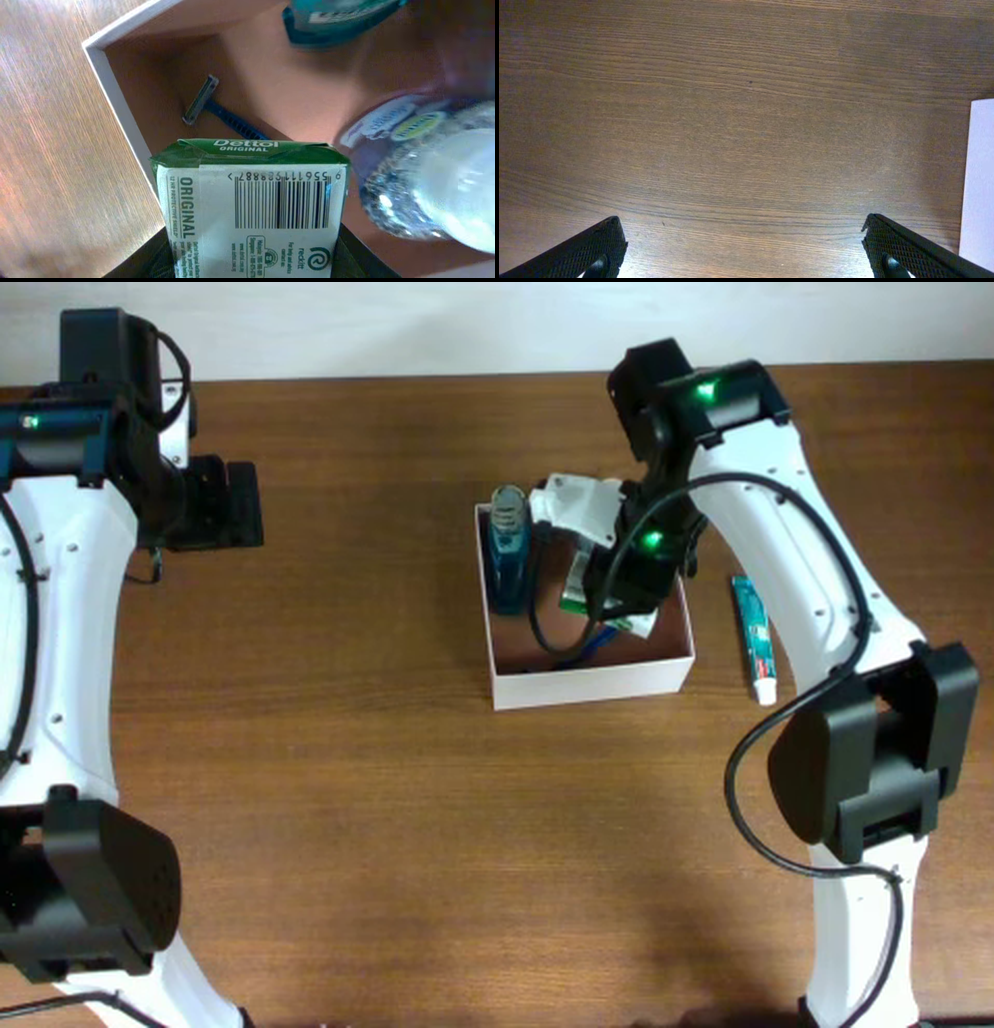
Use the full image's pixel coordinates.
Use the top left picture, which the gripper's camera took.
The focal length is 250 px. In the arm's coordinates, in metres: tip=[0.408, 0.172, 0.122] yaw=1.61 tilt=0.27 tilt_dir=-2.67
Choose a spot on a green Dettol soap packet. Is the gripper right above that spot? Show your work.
Green Dettol soap packet: at (251, 208)
Where the gripper would land: (244, 230)
Offset right in the picture ≈ 0.005 m
Offset up in the picture ≈ 0.021 m
Picture right, in the arm's axes = (cos(yaw), sin(yaw)) = (cos(1.61), sin(1.61)) = (-0.039, 0.999)
Picture up, in the arm's axes = (-sin(yaw), cos(yaw)) = (-0.999, -0.039)
Move = offset right · picture right + offset up · picture up = 0.005 · (-0.039, 0.999) + 0.021 · (-0.999, -0.039) = (-0.021, 0.004) m
New position = tip + move = (0.408, 0.172) + (-0.021, 0.004) = (0.387, 0.176) m
Length of the move = √((-0.021)² + 0.004²) = 0.021 m
Lined up (within 0.02 m)? 0.021 ≥ 0.02, so no
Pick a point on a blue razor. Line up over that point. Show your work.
Blue razor: at (213, 109)
Where the gripper would land: (244, 230)
Offset right in the picture ≈ -0.043 m
Offset up in the picture ≈ 0.036 m
Picture right, in the arm's axes = (cos(yaw), sin(yaw)) = (cos(1.61), sin(1.61)) = (-0.039, 0.999)
Picture up, in the arm's axes = (-sin(yaw), cos(yaw)) = (-0.999, -0.039)
Move = offset right · picture right + offset up · picture up = -0.043 · (-0.039, 0.999) + 0.036 · (-0.999, -0.039) = (-0.034, -0.044) m
New position = tip + move = (0.408, 0.172) + (-0.034, -0.044) = (0.374, 0.128) m
Length of the move = √((-0.034)² + (-0.044)²) = 0.056 m
Lined up already (within 0.02 m)? 0.056 ≥ 0.02, so no
